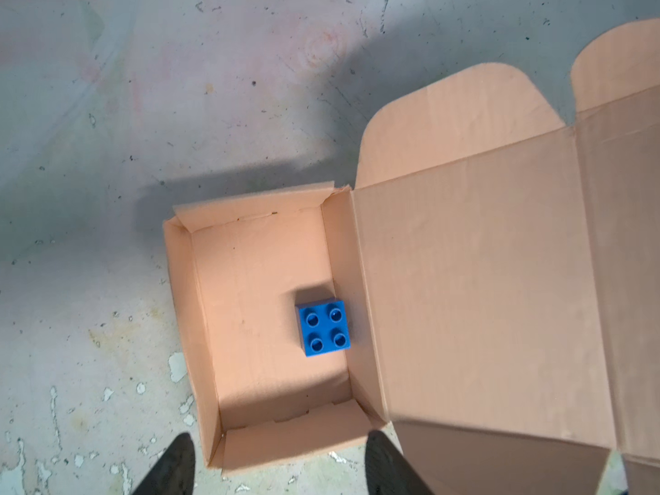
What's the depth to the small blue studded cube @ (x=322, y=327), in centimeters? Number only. 21.0
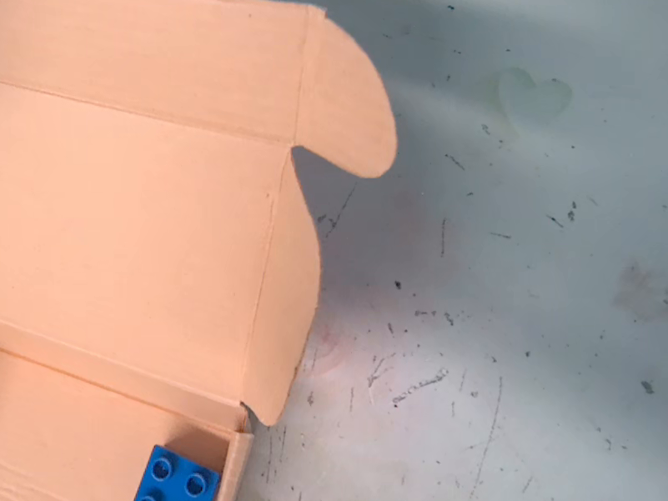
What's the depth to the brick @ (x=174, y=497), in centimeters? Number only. 23.0
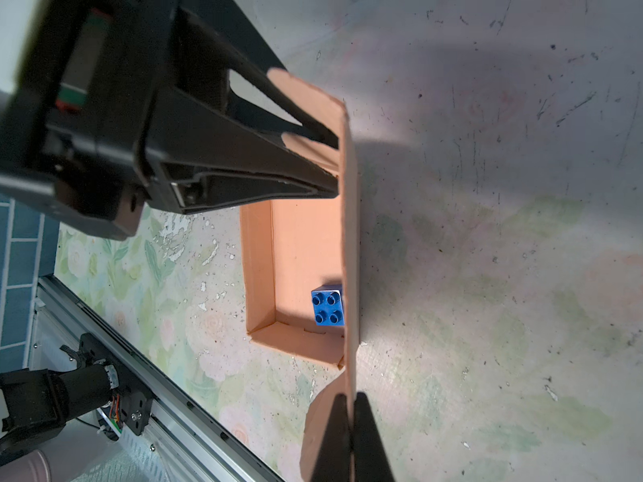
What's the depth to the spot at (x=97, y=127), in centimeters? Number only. 8.1
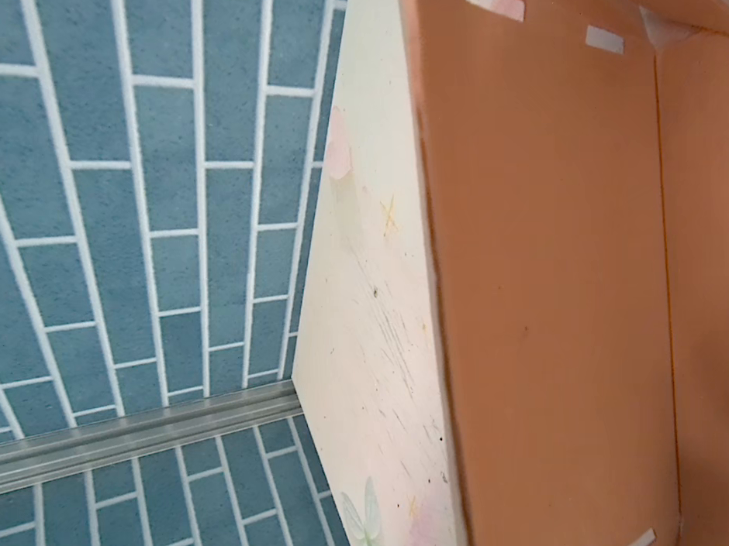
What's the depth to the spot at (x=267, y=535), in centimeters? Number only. 58.7
